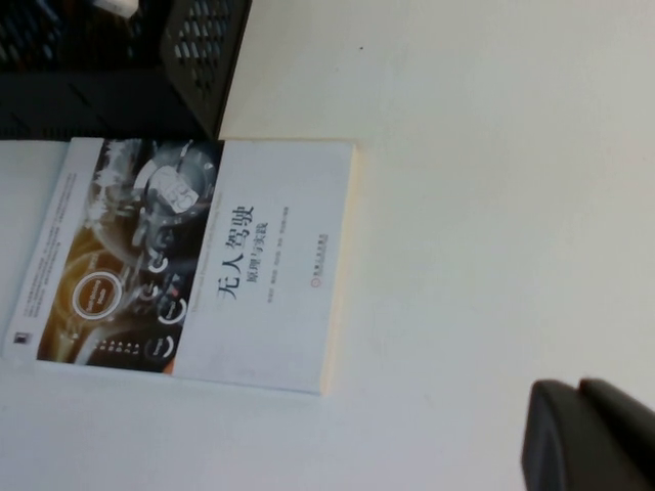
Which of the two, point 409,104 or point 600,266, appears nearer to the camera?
point 600,266

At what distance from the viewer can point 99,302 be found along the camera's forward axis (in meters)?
0.47

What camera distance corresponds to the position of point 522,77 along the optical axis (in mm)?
475

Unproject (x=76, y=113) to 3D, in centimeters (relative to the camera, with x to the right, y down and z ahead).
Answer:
(-20.3, -11.9, 51.0)

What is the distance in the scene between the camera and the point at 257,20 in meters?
0.55

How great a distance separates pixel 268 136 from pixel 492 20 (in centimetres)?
20.2

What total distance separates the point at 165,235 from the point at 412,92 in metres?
0.22

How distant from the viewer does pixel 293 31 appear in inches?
21.30

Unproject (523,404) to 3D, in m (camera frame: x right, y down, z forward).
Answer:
(0.121, 0.089, 0.382)

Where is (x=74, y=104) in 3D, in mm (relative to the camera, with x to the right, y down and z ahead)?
(-201, -123, 499)

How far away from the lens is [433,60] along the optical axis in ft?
1.63

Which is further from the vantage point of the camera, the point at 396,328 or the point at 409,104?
the point at 409,104

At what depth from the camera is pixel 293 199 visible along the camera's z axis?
1.531 ft

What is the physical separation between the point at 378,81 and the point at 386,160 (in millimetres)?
75

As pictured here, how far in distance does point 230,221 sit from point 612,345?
10.85 inches

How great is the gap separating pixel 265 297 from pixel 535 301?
7.19 inches

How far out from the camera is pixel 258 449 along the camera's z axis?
1.329 ft

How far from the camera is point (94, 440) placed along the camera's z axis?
0.43 m

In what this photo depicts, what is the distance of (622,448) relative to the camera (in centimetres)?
9.0

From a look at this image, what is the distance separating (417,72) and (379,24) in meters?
0.06

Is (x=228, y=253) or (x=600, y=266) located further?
(x=228, y=253)
